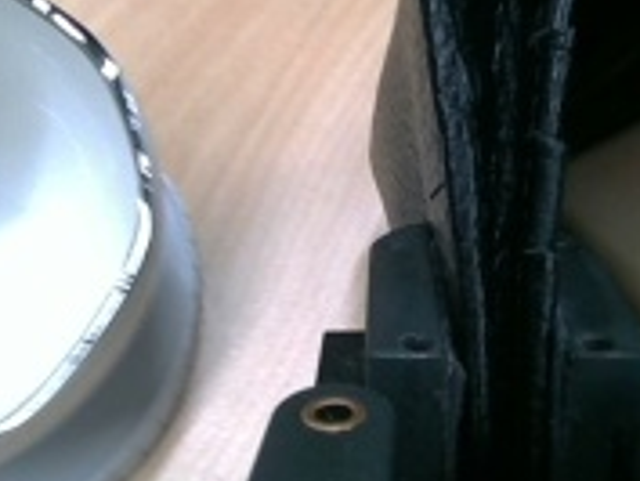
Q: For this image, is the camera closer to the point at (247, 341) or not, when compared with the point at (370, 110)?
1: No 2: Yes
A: 2
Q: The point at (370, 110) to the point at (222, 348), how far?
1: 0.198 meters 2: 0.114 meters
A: 2
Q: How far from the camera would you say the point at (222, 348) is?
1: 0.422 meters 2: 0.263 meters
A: 2
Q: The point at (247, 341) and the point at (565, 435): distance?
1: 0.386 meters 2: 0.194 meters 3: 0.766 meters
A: 2
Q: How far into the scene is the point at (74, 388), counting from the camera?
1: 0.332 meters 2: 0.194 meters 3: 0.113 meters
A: 2
